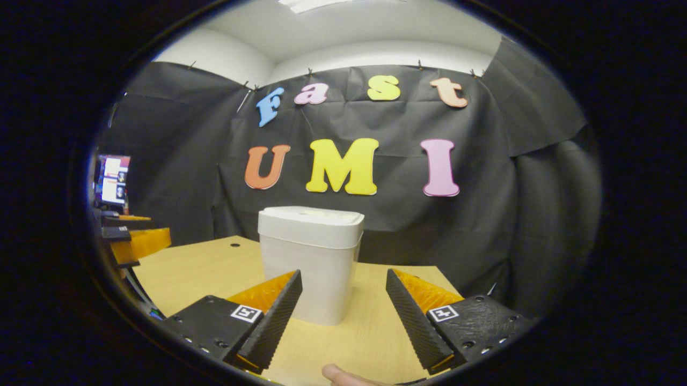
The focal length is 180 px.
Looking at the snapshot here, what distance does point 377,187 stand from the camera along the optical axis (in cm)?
77.5

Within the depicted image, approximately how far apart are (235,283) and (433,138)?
1048mm

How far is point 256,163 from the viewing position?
0.933m

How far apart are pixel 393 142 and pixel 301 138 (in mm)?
497

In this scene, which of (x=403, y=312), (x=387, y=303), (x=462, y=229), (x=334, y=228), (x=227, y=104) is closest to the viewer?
(x=403, y=312)

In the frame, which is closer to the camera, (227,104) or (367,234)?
(367,234)

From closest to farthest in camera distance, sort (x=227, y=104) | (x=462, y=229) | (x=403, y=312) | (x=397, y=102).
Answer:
(x=403, y=312) → (x=462, y=229) → (x=397, y=102) → (x=227, y=104)

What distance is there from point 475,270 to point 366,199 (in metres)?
0.707

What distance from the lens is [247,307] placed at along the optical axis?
2.54 inches

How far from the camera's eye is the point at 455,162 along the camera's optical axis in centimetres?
64.4

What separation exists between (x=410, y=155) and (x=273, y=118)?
0.892 m

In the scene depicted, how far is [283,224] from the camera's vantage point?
11.15 inches

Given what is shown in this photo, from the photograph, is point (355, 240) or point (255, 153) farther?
point (255, 153)

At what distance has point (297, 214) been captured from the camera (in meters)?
0.292

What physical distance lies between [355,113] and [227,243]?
107.1cm

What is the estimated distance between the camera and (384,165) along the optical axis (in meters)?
0.770

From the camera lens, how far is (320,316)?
11.16 inches

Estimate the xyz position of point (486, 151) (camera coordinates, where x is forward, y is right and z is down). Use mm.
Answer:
(591, 685, -261)

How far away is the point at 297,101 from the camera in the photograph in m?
0.917

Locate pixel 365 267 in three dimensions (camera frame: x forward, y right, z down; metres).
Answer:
(0.710, 0.088, 0.350)

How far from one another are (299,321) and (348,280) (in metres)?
0.197

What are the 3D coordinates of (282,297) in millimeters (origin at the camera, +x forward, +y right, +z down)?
(94, -44, 77)

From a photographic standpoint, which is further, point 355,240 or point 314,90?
point 314,90
